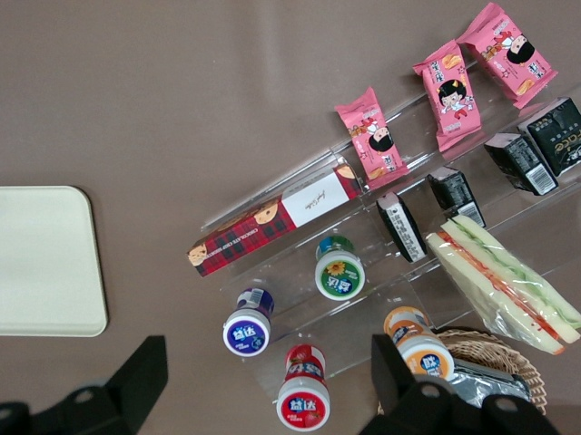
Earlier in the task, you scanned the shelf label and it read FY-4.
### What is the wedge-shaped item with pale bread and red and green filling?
It is a wrapped sandwich.

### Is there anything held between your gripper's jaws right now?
No, the black jaws are open with nothing gripped between them.

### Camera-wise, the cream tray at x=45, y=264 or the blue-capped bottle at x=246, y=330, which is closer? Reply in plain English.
The blue-capped bottle, by the look of it.

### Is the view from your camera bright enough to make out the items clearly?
Yes, the scene is evenly lit and the items are easy to make out.

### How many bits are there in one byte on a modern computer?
Eight bits

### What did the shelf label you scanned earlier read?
FY-4

